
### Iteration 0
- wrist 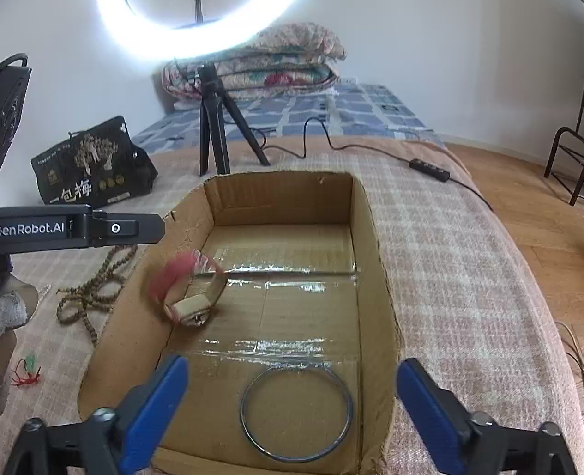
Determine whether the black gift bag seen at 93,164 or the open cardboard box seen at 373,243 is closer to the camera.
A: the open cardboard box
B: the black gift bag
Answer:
A
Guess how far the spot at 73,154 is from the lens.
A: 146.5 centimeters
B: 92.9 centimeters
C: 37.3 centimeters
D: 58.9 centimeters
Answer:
C
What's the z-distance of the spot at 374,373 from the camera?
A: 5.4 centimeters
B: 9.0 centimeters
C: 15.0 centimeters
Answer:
C
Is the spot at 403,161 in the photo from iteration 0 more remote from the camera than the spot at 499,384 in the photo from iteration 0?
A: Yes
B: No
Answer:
A

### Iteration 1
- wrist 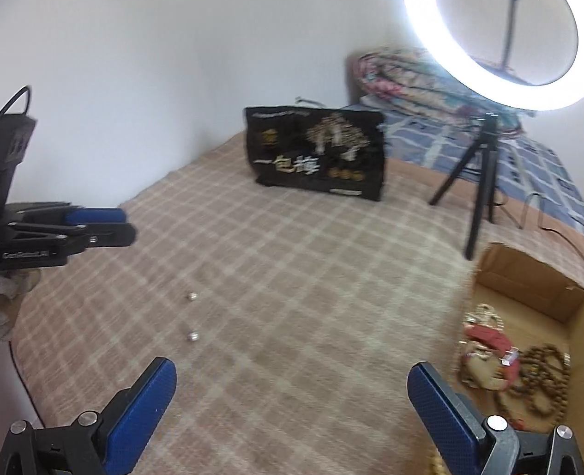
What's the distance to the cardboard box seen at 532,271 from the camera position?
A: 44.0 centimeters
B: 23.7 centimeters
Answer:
B
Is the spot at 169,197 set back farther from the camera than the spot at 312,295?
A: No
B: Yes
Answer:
B
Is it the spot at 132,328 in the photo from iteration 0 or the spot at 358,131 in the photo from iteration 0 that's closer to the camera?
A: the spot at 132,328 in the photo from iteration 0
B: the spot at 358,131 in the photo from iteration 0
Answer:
A

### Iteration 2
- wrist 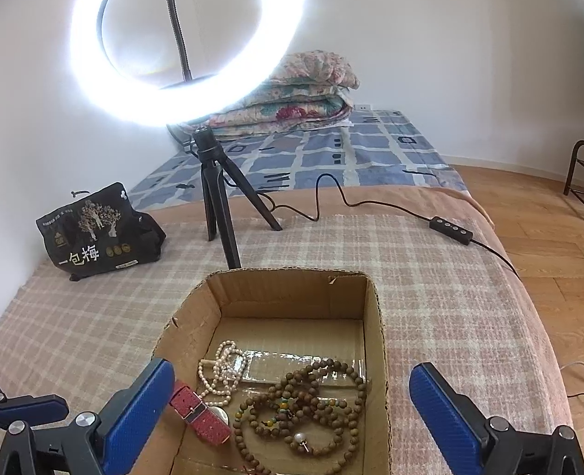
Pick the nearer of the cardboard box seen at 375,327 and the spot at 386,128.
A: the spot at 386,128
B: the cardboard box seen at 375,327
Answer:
B
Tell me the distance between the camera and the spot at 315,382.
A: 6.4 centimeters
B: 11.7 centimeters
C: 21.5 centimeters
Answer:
C
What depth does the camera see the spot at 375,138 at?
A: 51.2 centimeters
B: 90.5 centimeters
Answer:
B
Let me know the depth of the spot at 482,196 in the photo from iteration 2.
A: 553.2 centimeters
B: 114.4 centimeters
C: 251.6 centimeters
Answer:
B
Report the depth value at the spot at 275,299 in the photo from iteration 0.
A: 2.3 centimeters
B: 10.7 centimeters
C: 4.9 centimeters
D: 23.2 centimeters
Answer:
D
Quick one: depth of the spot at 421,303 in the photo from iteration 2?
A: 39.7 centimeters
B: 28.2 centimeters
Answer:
B
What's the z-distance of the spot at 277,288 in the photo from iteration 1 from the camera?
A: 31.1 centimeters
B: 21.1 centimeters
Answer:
A
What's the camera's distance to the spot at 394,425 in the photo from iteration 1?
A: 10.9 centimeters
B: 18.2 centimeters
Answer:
B
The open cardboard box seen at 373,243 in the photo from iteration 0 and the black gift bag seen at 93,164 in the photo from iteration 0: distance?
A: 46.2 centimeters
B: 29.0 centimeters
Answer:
A
